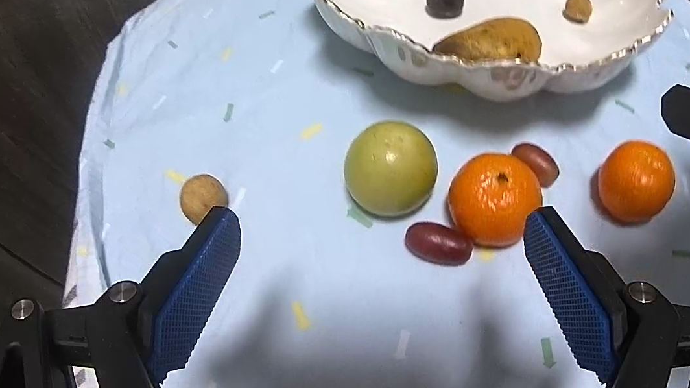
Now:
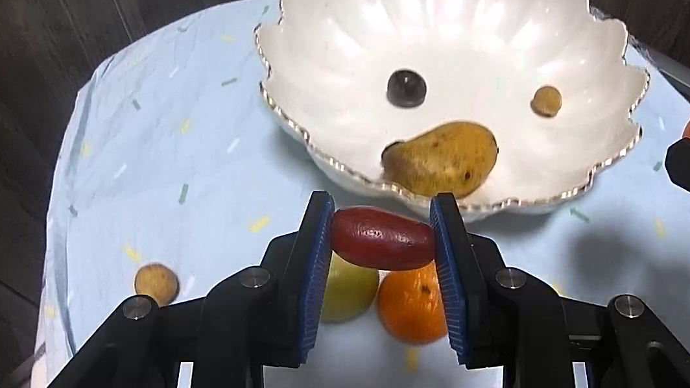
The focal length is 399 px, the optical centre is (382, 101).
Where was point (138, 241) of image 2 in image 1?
[180, 163]
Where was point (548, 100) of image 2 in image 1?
[579, 6]
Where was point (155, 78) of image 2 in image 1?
[190, 21]
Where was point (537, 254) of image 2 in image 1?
[589, 141]
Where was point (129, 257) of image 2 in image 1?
[171, 180]
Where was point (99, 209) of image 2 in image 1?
[137, 140]
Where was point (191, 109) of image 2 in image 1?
[230, 41]
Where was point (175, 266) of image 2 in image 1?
[223, 179]
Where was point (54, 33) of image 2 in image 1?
out of view
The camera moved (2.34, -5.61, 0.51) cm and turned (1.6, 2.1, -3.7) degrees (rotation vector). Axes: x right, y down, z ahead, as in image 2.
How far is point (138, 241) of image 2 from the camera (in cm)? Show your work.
Same point in image 1: (180, 163)
Lens distortion: too large to triangulate
Depth ≈ 21.7 cm
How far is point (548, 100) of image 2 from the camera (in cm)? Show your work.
Same point in image 1: (579, 6)
Lens distortion: too large to triangulate
Depth ≈ 28.4 cm
